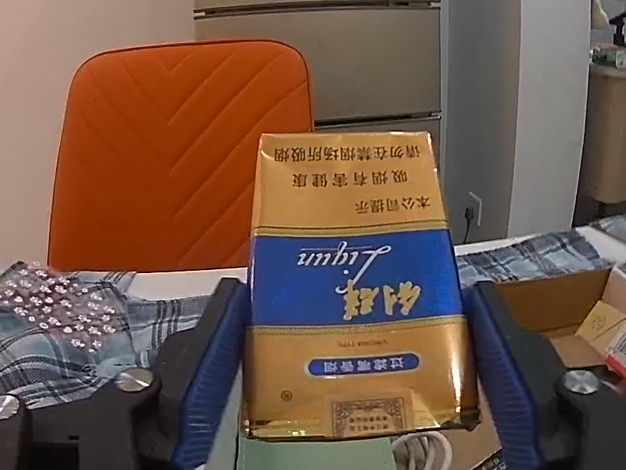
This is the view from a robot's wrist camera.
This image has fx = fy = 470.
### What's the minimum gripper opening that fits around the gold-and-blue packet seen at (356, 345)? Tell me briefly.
52 mm

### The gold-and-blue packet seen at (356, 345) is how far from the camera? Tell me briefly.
Approximately 104 mm.

